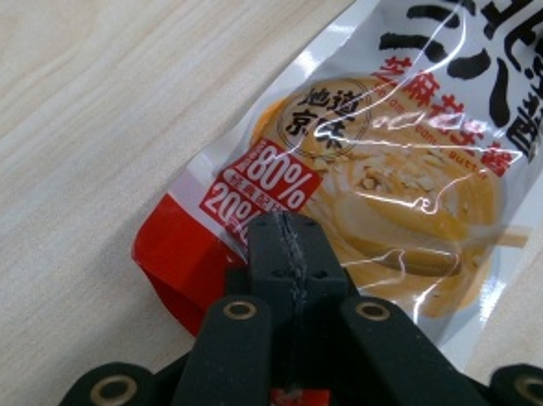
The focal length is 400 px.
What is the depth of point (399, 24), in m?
0.122
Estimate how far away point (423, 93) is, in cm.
11.3
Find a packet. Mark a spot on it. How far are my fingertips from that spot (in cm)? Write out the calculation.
Where the fingertips would meet: at (280, 248), depth ≈ 11.4 cm
Packet: at (399, 141), depth ≈ 10.9 cm
Ahead = object depth - fingertip depth = 10.9 - 11.4 = -0.5 cm
Right of the fingertips ≈ 3.3 cm
Down from the fingertips ≈ -3.0 cm
Total distance = sqrt(ahead^2 + right^2 + down^2) = sqrt((-0.5)^2 + 3.3^2 + (-3.0)^2) = 4.5 cm
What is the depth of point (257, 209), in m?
0.100
